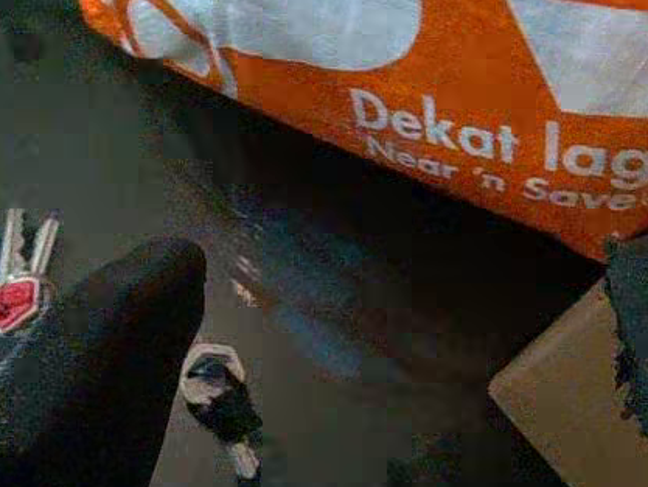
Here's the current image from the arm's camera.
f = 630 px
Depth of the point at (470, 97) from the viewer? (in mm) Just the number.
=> 169
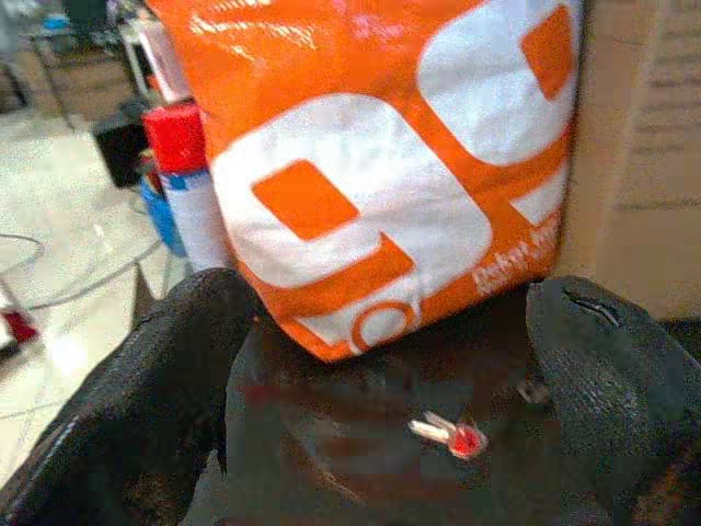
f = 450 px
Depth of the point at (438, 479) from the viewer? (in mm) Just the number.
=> 304
